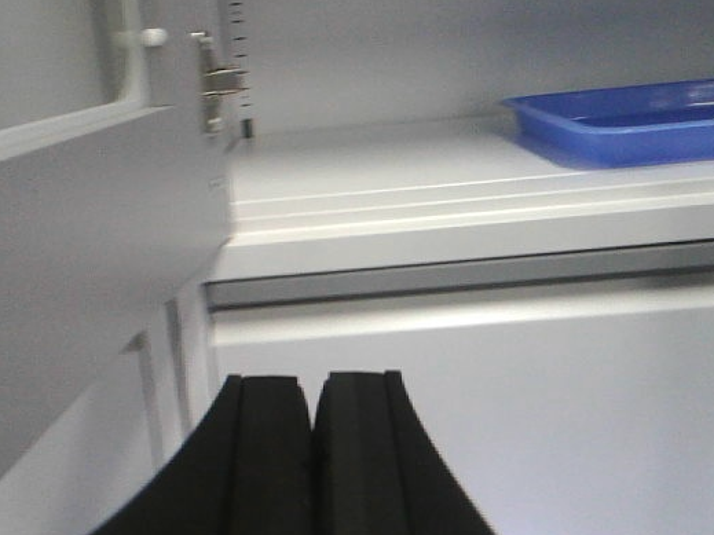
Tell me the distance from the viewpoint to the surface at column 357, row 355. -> 48.8 cm
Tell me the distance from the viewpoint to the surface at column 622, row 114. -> 76.2 cm
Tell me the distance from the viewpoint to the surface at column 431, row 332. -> 48.4 cm
